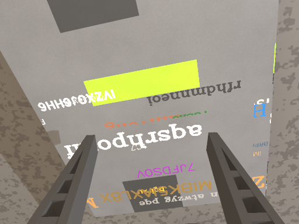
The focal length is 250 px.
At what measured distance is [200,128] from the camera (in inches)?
6.99

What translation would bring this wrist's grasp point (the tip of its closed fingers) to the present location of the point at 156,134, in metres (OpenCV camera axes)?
(0.004, 0.000, 0.055)

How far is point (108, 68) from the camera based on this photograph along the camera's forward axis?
6.01 inches

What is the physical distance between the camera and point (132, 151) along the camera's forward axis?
191mm

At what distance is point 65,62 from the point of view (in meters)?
0.151

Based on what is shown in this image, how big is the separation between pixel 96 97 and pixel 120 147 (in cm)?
4.5

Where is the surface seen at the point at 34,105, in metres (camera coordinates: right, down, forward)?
(-0.077, -0.004, 0.169)

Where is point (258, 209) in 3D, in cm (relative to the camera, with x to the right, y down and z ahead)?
(3.8, 3.4, 8.7)

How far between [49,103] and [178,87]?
0.086 m

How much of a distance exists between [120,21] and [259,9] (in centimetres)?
7.4

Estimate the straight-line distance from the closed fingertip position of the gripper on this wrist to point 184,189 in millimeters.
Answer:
107

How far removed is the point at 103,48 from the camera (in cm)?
14.6

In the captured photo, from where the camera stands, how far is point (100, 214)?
9.33 inches

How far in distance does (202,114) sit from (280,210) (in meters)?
0.191

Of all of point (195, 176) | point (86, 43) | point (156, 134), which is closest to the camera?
point (86, 43)

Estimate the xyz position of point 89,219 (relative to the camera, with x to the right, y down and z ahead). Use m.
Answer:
(-0.072, 0.128, 0.299)

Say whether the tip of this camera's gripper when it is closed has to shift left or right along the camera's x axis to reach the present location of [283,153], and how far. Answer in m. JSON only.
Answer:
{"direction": "right", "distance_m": 0.124}

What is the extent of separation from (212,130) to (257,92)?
0.129 ft

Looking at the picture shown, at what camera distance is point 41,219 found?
0.270 ft

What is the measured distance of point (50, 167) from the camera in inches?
9.82

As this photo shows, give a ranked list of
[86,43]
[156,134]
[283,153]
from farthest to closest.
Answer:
[283,153], [156,134], [86,43]

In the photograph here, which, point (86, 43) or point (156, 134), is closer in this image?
point (86, 43)

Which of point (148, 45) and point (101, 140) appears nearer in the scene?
point (148, 45)

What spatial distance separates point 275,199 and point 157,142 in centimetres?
17.3

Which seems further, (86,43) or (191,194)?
(191,194)

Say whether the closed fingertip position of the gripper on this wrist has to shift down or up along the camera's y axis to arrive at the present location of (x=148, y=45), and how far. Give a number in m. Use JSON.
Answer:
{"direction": "up", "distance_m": 0.053}

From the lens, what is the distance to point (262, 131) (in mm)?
178
